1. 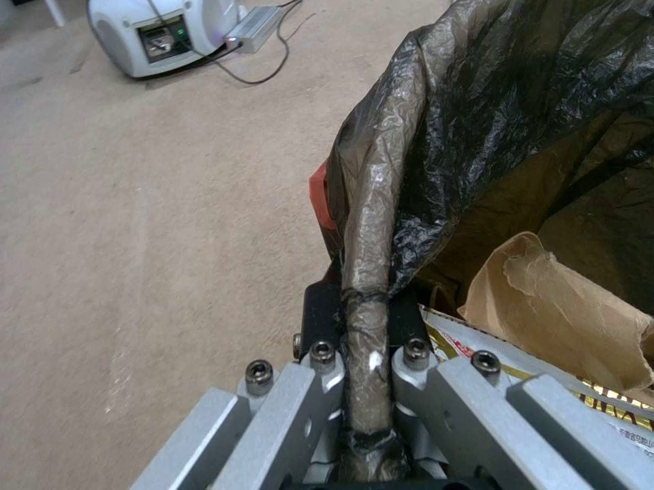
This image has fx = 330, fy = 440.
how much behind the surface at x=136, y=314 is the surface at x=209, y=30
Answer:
21.3 inches
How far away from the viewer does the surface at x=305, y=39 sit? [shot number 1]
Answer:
50.0 inches
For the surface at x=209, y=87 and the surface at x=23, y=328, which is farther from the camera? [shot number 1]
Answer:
The surface at x=209, y=87
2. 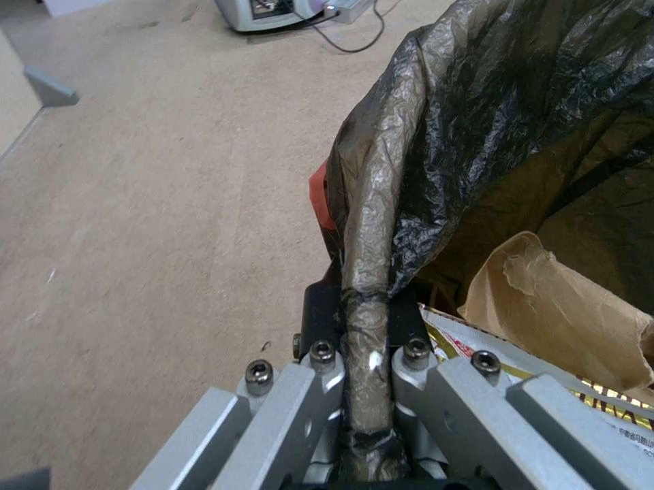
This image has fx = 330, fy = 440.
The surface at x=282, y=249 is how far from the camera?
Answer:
28.6 inches
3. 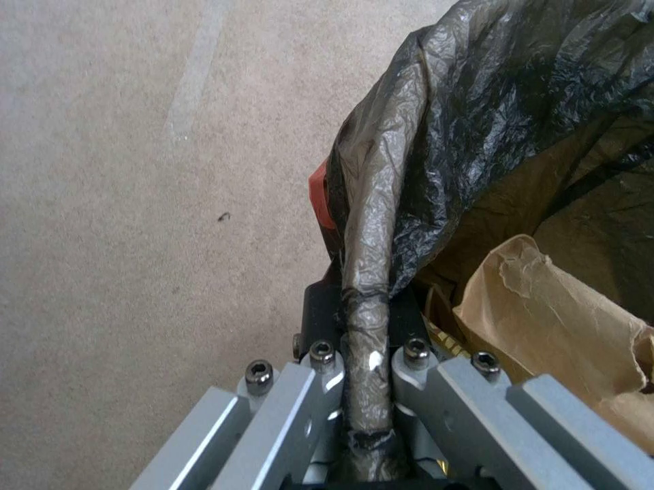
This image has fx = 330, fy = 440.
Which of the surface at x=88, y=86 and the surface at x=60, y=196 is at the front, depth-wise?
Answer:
The surface at x=60, y=196
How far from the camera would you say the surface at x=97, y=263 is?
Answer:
17.6 inches
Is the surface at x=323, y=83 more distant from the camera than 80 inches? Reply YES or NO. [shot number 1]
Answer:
NO
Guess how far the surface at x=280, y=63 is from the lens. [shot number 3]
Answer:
27.6 inches
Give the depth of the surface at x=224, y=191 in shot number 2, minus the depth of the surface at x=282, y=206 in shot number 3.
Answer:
11.7 inches
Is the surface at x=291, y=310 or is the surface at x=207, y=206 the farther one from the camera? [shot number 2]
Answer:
The surface at x=207, y=206
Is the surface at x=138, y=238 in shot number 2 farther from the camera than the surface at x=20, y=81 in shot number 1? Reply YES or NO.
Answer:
NO
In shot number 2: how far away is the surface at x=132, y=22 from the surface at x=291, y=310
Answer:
61.5 inches
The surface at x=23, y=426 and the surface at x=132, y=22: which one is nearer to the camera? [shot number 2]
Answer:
The surface at x=23, y=426
